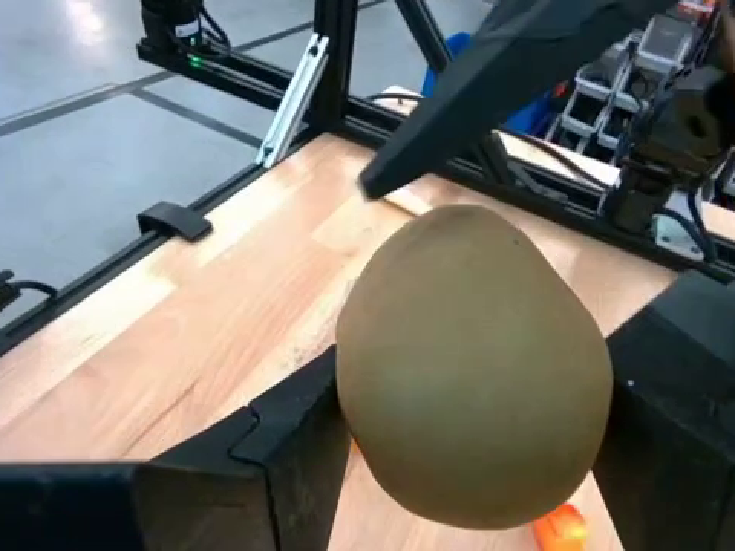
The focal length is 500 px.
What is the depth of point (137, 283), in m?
0.373
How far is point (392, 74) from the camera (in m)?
2.570
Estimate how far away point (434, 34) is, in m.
0.482
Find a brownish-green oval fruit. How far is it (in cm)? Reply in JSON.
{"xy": [475, 374], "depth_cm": 6.9}
